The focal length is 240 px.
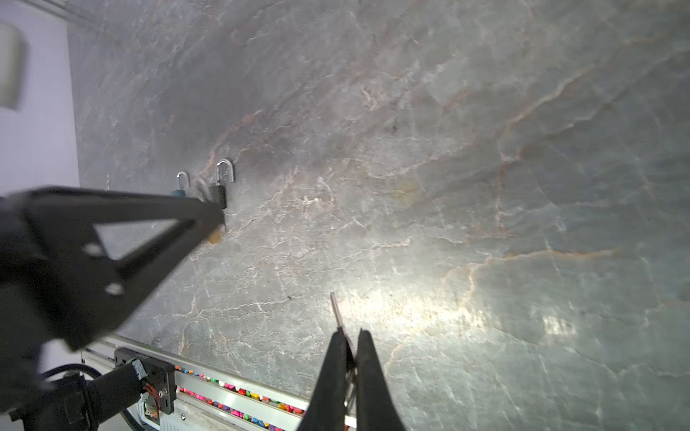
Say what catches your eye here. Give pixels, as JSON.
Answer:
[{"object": "blue-bodied padlock", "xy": [180, 192]}]

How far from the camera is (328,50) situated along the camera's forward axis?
0.758 feet

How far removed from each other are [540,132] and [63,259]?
0.867 ft

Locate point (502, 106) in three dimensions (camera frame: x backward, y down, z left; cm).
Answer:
(-16.8, -6.6, -10.6)

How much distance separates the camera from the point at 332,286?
0.237 m

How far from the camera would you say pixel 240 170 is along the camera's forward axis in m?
0.294

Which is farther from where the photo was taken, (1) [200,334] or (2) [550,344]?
(1) [200,334]

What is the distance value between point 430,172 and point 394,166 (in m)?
0.030

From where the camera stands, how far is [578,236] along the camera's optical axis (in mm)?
151

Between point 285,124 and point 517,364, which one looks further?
point 285,124

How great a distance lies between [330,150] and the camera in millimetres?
233

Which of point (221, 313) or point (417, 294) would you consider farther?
point (221, 313)

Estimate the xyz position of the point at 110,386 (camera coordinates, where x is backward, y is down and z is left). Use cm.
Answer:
(-36.9, 25.6, 36.3)

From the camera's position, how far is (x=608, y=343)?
0.146 metres

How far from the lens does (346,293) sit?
0.753 ft

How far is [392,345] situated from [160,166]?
16.37 inches

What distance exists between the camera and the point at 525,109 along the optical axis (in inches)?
6.36

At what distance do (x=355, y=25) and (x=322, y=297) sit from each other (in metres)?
0.242
